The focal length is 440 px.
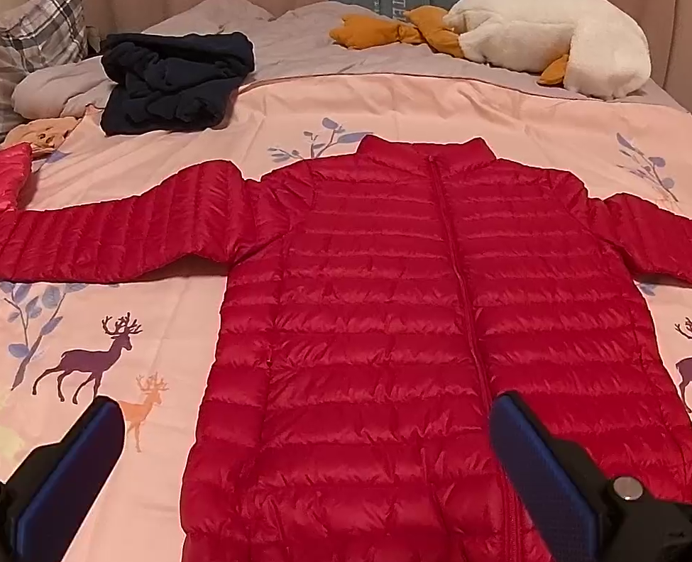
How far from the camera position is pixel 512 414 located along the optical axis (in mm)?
101

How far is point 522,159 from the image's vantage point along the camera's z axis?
0.64 m

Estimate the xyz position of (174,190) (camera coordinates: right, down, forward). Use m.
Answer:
(-0.210, -0.112, 0.504)

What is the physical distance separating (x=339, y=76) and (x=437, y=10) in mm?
435

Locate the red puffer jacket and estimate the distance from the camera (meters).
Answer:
(429, 352), 0.328 meters

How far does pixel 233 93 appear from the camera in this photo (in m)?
0.76

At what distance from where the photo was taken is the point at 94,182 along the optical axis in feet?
2.01

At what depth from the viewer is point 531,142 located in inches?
27.15

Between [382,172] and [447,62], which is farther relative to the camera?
[447,62]

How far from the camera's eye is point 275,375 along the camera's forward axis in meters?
0.32

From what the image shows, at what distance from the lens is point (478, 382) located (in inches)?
12.02

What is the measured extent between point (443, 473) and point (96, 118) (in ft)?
3.09

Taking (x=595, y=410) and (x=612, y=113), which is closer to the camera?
(x=595, y=410)

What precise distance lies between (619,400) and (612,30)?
0.77 meters

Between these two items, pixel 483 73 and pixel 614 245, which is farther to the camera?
pixel 483 73

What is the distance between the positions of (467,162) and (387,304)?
0.28 metres

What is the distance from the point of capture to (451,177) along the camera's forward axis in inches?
20.62

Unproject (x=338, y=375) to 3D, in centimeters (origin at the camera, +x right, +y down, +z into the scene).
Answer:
(-0.5, 6.9, 31.6)
